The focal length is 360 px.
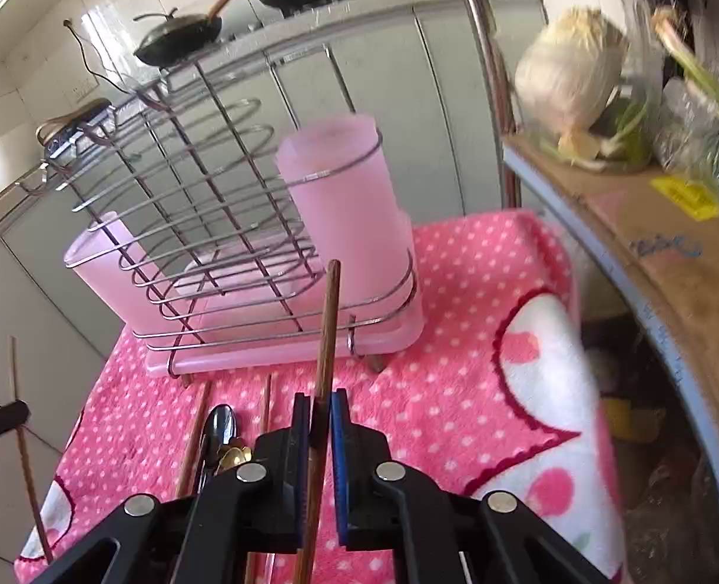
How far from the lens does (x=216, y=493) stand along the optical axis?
0.066 m

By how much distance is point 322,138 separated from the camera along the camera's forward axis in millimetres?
188

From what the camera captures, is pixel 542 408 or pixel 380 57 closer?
pixel 542 408

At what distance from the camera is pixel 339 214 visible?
0.637 ft

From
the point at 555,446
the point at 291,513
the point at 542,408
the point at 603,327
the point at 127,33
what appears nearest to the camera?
the point at 291,513

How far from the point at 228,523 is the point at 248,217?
1.100m

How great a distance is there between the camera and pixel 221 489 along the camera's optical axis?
67mm

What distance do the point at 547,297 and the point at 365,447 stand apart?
0.225 m

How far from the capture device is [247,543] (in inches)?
2.42

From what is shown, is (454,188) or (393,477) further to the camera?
(454,188)

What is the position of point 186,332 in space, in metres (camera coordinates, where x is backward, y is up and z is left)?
(-0.277, -0.033, 0.143)

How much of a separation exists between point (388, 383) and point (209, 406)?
160 millimetres

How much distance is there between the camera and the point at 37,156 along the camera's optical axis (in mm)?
868

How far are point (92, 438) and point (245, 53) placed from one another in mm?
884

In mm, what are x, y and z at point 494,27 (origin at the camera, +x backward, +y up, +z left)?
(-371, 359, -195)

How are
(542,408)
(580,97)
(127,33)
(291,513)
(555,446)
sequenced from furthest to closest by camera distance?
(127,33) → (580,97) → (542,408) → (555,446) → (291,513)

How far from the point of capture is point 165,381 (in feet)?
1.077

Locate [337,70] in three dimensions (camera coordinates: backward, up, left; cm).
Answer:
(-79.8, 56.2, 4.2)

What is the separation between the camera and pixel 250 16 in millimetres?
1069

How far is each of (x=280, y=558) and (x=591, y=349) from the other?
0.592 meters

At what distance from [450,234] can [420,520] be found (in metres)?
0.318

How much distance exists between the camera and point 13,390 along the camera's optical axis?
0.178 m

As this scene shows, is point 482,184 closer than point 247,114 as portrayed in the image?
No
